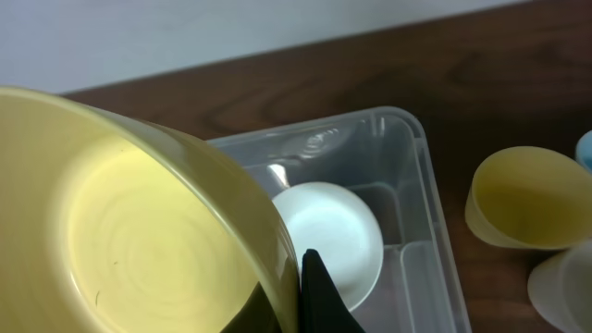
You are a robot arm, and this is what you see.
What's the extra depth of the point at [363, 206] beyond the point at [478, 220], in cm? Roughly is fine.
4

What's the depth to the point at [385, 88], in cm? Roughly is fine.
38

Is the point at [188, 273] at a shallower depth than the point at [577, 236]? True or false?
true

